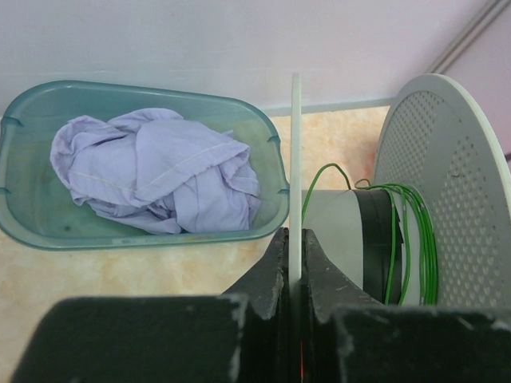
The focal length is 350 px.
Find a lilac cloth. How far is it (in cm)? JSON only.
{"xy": [160, 171], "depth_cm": 45.8}
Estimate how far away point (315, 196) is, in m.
0.172
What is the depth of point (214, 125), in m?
0.590
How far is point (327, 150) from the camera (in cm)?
72.2
